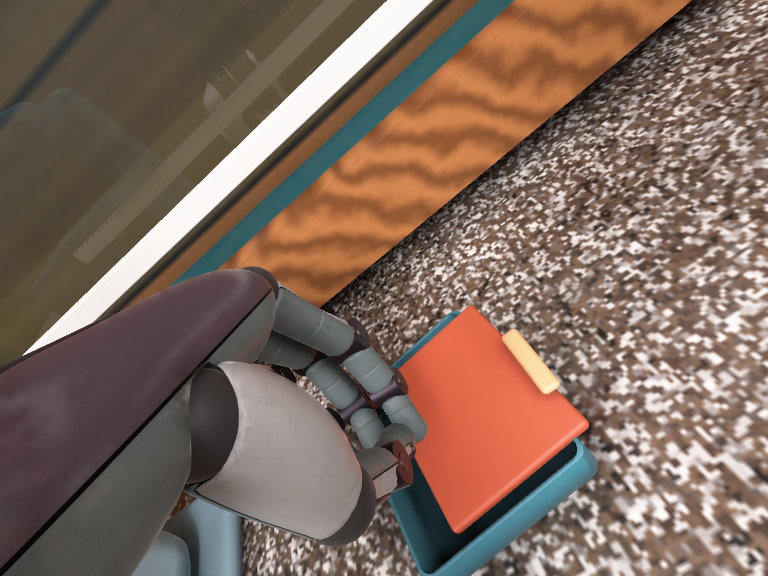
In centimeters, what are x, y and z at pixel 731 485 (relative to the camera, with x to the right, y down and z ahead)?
(17.8, 10.1, 20.4)

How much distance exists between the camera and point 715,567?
0.192 metres

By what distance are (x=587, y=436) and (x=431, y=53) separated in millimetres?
363

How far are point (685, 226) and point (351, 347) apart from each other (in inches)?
10.64

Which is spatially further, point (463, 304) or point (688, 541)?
point (463, 304)

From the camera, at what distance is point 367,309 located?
44.4 cm

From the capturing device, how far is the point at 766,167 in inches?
10.91

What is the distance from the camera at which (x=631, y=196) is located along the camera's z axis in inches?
12.86

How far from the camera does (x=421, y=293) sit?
408 millimetres

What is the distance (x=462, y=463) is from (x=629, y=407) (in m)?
0.110

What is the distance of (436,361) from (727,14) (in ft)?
1.392

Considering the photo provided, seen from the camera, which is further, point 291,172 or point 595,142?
point 291,172

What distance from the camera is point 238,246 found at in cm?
41.5

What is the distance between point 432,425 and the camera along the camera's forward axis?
0.891ft

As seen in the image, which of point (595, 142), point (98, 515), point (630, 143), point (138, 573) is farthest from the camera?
point (595, 142)

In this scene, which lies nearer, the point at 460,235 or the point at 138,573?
the point at 138,573

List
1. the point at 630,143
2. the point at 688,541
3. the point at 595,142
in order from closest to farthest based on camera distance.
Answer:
1. the point at 688,541
2. the point at 630,143
3. the point at 595,142

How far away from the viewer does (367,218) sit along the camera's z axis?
15.66 inches

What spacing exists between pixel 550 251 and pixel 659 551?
21.8 cm

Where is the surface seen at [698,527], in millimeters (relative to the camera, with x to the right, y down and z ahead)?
(160, 122, 202)

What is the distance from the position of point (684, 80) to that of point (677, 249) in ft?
0.616

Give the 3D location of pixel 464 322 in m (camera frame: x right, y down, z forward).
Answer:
(0.061, 0.026, 0.302)

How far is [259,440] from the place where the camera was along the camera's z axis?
0.259 ft
